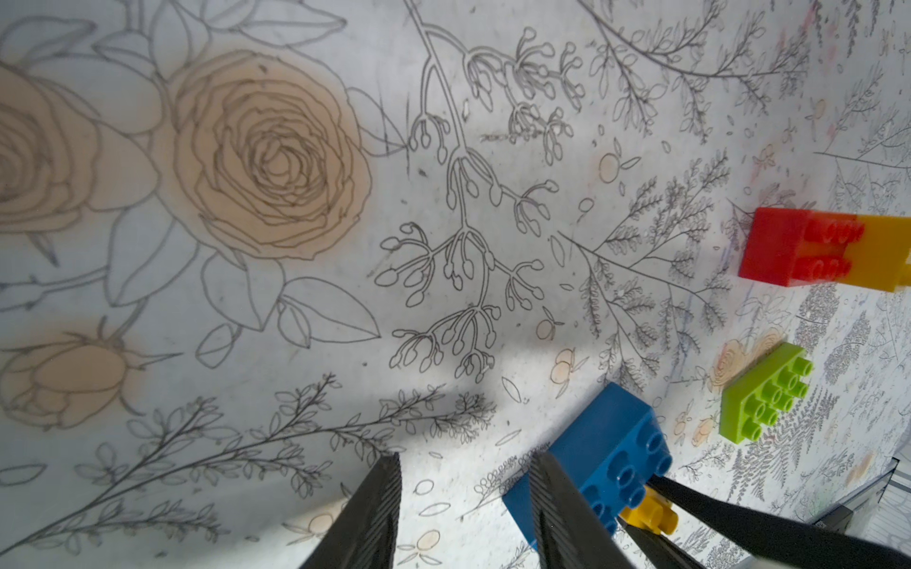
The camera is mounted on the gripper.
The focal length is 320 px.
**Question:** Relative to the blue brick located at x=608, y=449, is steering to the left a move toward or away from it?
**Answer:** away from

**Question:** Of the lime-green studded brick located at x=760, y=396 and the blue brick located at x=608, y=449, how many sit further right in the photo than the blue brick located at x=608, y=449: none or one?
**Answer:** one

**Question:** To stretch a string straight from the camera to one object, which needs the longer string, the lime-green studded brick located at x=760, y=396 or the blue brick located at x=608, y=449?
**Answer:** the lime-green studded brick

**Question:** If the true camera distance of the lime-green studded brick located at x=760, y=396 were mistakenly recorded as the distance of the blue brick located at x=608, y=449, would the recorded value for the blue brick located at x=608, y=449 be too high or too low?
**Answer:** too high

